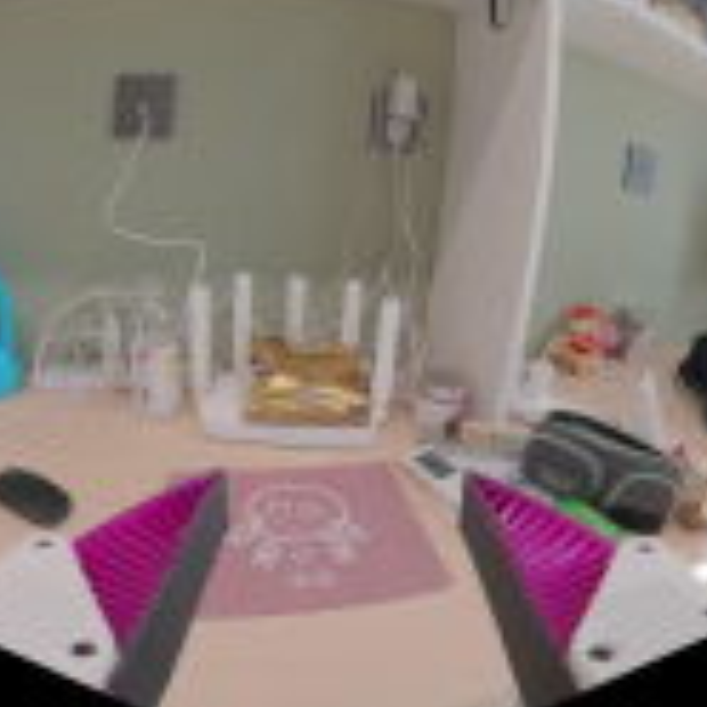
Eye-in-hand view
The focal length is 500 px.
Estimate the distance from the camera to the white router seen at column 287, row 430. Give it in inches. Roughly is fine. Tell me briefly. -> 24 in.
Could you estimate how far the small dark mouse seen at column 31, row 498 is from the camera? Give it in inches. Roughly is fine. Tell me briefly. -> About 17 in from the camera.
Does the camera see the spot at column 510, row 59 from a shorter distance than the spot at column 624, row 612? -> nope
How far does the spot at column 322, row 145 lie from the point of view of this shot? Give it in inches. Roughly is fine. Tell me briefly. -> Looks like 27 in.
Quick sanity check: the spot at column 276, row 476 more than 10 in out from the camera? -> yep
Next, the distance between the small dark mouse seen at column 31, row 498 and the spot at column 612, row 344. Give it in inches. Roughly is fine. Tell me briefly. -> About 41 in.
